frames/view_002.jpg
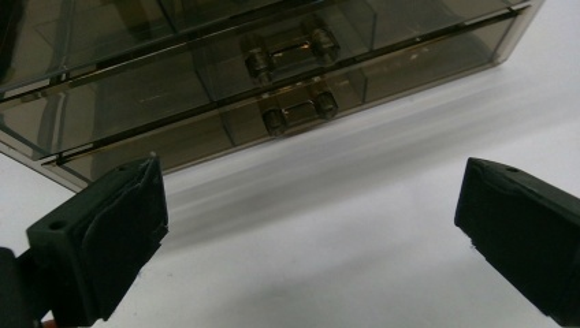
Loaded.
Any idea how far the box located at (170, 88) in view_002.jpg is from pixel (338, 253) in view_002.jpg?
9.7 cm.
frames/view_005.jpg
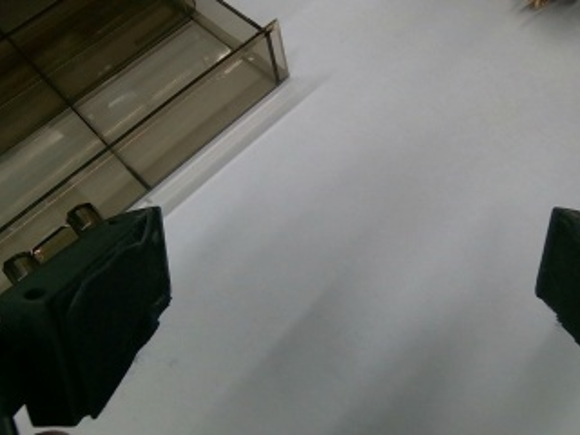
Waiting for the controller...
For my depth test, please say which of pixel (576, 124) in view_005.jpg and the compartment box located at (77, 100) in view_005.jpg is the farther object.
The compartment box located at (77, 100) in view_005.jpg.
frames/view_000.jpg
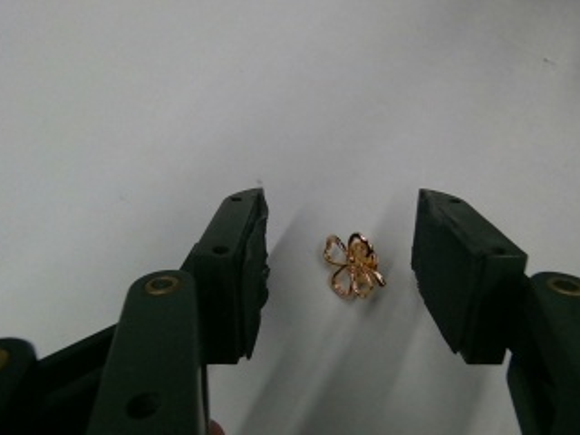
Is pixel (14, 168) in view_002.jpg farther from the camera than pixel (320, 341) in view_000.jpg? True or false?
True.
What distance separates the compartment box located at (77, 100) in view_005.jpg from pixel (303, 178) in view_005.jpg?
12.0 cm.
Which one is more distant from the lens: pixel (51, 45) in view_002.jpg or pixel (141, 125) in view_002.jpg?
Pixel (141, 125) in view_002.jpg.
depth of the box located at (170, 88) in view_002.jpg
11.6 cm.
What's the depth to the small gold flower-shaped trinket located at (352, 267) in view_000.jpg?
10.9 cm.
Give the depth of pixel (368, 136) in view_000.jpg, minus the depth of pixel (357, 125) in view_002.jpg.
-2.9 cm.
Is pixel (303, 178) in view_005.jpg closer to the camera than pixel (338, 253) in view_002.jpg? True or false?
False.
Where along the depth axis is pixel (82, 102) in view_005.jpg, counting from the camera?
19.5 cm.
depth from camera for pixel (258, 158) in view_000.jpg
12.5 cm.
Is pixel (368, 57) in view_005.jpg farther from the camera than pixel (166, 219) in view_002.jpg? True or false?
True.
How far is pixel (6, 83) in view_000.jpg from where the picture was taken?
14.1 cm.
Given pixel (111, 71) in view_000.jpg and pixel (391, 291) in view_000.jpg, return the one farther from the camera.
Pixel (111, 71) in view_000.jpg.
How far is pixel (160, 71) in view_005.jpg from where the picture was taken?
19.5 cm.
